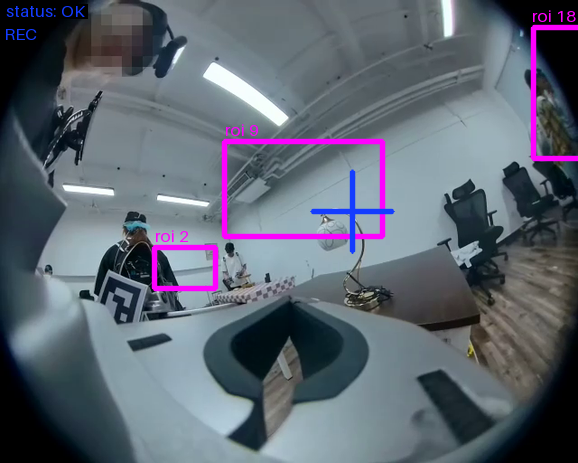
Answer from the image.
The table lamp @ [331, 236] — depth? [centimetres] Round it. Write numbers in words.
Forty-eight centimetres.
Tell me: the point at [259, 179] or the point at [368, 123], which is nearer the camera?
The point at [368, 123].
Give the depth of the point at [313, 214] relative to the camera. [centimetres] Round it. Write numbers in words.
Two hundred sixty-nine centimetres.
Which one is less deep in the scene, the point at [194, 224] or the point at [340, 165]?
The point at [340, 165].
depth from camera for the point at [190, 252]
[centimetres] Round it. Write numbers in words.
Three hundred forty-five centimetres.
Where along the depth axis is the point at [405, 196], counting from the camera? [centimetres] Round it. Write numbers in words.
One hundred sixty-nine centimetres.
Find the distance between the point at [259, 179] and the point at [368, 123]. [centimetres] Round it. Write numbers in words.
Two hundred thirty centimetres.
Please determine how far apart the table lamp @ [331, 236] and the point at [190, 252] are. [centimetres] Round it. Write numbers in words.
Four hundred thirty-three centimetres.
